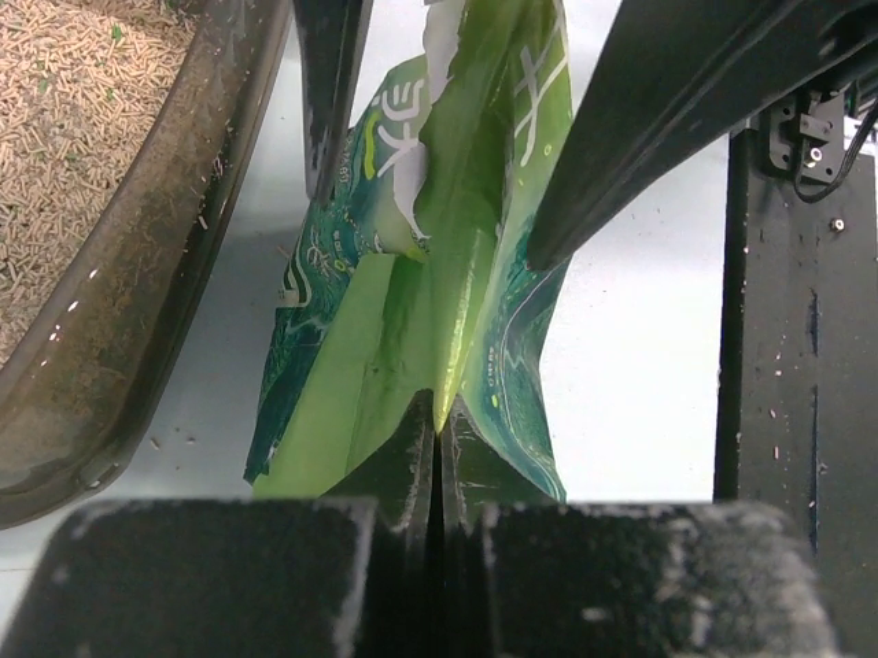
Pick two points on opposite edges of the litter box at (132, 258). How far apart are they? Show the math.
True span ≈ 5.2 cm
Edge pixels: (87, 236), (200, 292)
Span in the image = √((200 - 87)² + (292 - 236)²) = 126 px
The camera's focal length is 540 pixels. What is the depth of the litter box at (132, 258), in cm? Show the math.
Distance from the camera = focal length × true span / span in the image = 540 × 5.2 / 126 = 22.3 cm
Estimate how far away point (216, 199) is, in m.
0.24
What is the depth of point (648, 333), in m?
0.36
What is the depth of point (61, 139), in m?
0.28
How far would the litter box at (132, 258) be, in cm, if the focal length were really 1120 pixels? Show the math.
Distance from the camera = focal length × true span / span in the image = 1120 × 5.2 / 126 = 46.2 cm
